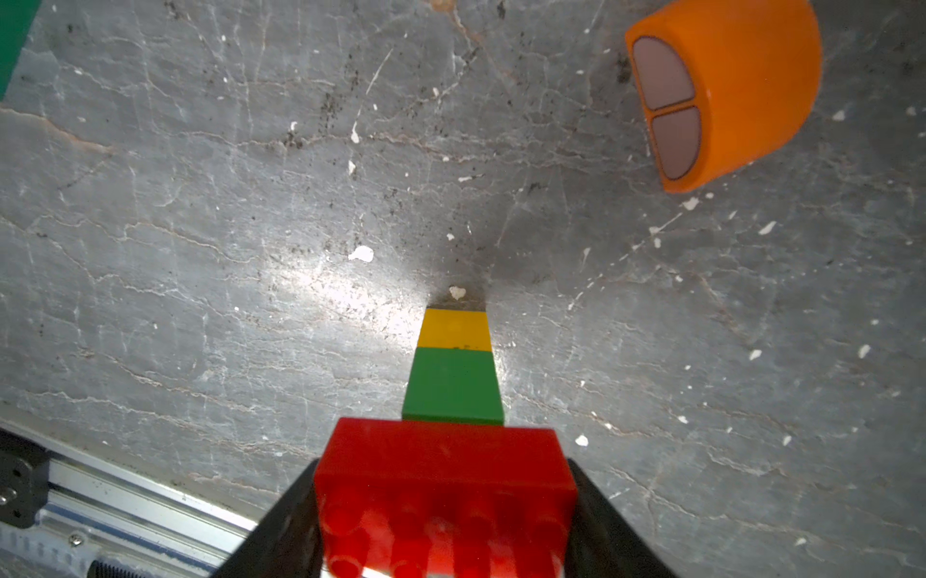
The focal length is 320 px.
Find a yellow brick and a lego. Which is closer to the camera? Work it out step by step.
Yellow brick: pixel (451, 330), depth ≈ 14.7 cm
Lego: pixel (439, 498), depth ≈ 7.8 cm
Compare the depths: 7.8 < 14.7
Closer to the camera: lego
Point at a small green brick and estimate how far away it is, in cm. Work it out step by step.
Location: (451, 392)
Endpoints: (409, 383), (498, 388)
Span in the image = √((498 − 409)² + (388 − 383)²) = 89 px
True span ≈ 3.1 cm
Depth = focal length × true span / span in the image = 320 × 3.1 / 89 = 11.1 cm
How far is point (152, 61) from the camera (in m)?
0.14
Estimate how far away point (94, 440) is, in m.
0.22
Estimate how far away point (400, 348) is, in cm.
17.9
